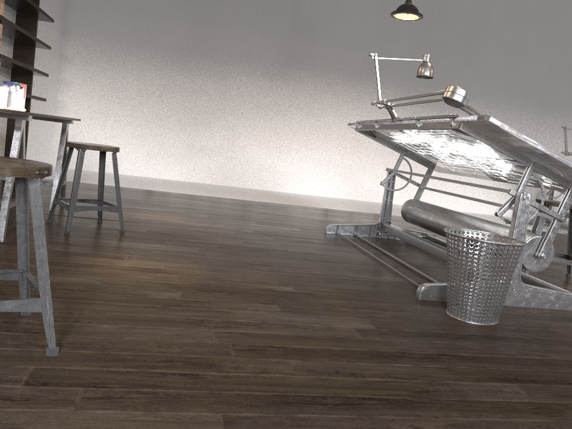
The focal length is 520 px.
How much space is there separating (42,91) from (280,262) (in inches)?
178

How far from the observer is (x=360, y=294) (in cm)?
253

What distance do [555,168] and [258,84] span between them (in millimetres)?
5189

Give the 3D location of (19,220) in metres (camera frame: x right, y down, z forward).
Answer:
(-0.84, 0.02, 1.65)

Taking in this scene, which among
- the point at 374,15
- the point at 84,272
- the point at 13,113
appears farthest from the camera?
the point at 374,15

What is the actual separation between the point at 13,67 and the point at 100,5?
8.34 feet

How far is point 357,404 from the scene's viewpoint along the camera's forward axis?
1.43 metres

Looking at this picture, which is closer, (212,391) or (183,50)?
(212,391)

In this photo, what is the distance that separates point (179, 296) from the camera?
2.15m

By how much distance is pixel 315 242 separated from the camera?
3760 mm

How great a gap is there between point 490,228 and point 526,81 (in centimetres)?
591

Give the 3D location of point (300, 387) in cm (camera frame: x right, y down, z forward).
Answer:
(4, 48, 149)

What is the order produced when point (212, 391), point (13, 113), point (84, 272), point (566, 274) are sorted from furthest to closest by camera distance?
point (566, 274), point (13, 113), point (84, 272), point (212, 391)

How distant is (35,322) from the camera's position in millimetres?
1699

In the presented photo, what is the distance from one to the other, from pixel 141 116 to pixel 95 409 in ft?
20.4

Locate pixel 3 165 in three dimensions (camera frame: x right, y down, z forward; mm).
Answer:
(-729, -127, 1349)

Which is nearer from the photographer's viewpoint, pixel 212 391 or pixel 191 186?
pixel 212 391

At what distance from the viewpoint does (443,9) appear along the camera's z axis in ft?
24.8

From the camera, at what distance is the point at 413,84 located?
765 cm

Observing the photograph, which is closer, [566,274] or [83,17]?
[566,274]

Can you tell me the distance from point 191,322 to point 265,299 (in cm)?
46

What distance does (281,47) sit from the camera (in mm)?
7204

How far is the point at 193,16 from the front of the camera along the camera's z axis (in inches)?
273
